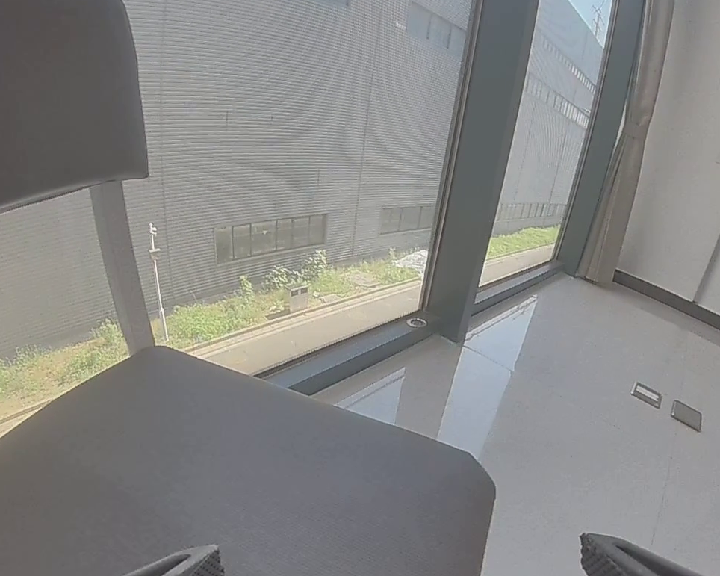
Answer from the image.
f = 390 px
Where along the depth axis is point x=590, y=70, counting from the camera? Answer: Approximately 183.5 cm.
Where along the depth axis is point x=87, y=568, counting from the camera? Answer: Approximately 15.5 cm.
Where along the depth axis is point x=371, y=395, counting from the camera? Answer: Approximately 102.7 cm.
